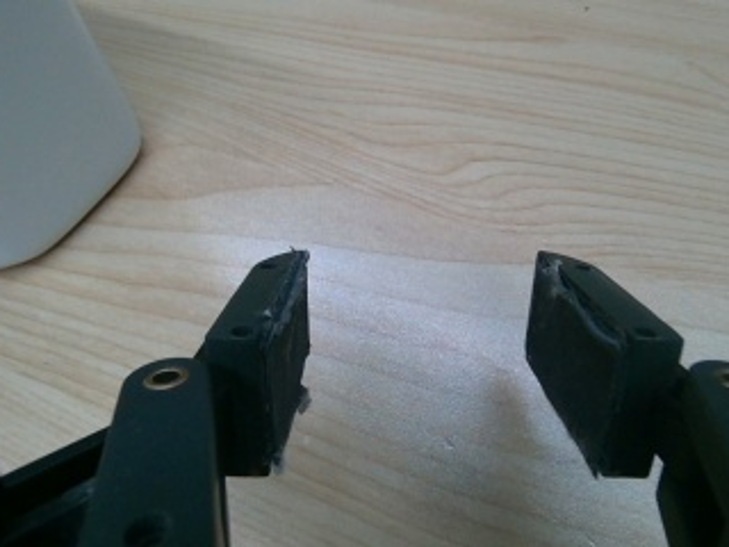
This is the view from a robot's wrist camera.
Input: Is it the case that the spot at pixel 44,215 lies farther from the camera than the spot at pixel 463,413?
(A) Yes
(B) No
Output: (A)
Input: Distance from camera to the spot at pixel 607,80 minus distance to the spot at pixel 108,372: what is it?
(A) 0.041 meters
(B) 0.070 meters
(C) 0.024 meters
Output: (A)
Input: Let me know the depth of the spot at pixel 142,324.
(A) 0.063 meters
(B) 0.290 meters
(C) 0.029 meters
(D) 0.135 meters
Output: (D)
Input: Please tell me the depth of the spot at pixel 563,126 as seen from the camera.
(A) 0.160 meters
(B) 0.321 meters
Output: (A)
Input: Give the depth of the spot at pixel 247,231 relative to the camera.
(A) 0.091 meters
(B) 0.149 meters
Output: (B)
